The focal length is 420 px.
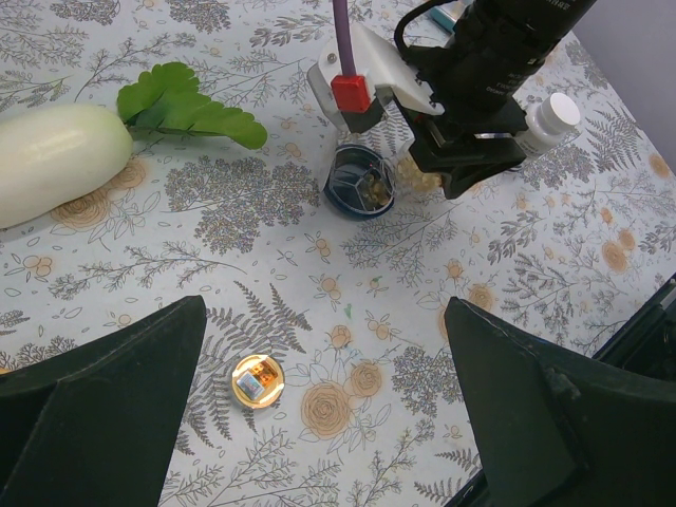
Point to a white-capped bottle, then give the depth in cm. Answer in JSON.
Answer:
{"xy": [551, 114], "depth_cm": 40.0}

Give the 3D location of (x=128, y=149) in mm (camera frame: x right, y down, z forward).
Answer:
(-146, -78, 298)

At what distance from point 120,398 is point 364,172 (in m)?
0.33

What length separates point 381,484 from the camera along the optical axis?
1.017ft

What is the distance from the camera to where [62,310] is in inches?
10.78

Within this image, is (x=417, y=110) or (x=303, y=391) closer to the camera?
(x=417, y=110)

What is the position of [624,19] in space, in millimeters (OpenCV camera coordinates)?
(438, -353, 608)

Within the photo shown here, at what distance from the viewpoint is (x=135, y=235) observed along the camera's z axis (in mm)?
306

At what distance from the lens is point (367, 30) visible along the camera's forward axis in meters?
0.25

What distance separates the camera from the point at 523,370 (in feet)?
0.30

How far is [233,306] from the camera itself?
31.5 centimetres

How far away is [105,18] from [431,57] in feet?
0.94

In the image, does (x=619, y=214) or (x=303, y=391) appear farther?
(x=619, y=214)

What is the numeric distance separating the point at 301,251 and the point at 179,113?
14.4 cm

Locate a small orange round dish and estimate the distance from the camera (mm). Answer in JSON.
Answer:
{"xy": [258, 381], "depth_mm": 289}

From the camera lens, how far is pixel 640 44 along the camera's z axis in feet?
1.99

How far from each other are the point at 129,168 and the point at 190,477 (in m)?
0.23

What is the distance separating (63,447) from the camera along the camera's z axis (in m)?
0.07

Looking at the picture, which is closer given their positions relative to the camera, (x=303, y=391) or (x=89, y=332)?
(x=89, y=332)
